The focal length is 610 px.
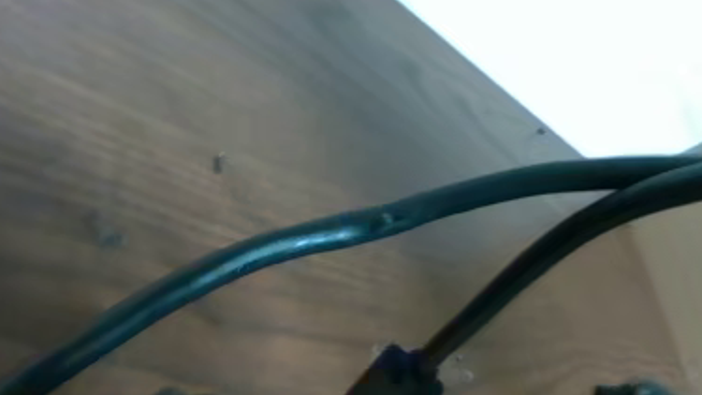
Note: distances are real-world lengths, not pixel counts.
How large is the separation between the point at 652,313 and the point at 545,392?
12.50 inches

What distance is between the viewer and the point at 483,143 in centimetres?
50.1

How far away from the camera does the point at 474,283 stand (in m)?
0.386

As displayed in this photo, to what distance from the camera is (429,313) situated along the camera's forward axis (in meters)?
0.333

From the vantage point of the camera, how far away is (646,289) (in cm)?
65.5

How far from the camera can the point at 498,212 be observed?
1.523ft

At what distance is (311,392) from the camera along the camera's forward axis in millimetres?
246

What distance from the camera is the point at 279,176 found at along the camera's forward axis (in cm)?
29.1

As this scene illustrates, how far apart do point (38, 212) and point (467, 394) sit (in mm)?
230

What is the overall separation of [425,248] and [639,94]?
344mm

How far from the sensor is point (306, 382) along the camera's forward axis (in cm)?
24.6

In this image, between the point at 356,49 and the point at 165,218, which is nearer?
the point at 165,218

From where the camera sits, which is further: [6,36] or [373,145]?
[373,145]

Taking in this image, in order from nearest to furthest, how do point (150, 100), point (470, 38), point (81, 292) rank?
point (81, 292), point (150, 100), point (470, 38)

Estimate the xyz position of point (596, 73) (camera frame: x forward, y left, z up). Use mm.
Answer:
(550, -229, 115)

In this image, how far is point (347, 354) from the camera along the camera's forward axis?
27.1 cm

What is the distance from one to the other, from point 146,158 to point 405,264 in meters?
0.154

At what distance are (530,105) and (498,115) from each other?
0.057 meters

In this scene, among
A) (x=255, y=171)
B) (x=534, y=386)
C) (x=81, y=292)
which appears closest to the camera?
(x=81, y=292)

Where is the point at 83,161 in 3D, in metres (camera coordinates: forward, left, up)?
(0.217, 0.091, 0.012)

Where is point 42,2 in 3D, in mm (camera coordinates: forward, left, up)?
(234, 112, 71)

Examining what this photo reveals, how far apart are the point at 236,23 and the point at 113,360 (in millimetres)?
189

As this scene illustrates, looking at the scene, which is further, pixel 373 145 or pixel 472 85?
pixel 472 85
